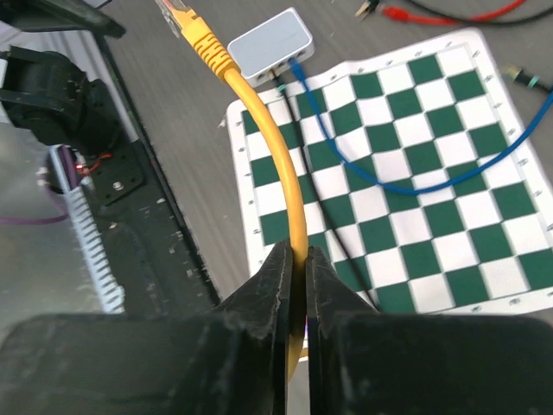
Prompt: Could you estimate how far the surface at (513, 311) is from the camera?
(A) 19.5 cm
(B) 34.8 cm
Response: B

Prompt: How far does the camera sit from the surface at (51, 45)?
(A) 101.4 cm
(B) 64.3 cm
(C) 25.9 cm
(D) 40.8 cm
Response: B

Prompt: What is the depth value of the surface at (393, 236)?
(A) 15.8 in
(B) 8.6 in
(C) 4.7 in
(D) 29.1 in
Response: A

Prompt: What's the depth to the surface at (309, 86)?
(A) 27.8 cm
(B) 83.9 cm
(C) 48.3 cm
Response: C

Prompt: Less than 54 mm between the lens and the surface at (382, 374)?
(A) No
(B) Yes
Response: B

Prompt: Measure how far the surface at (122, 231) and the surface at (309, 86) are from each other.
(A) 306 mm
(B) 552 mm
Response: A

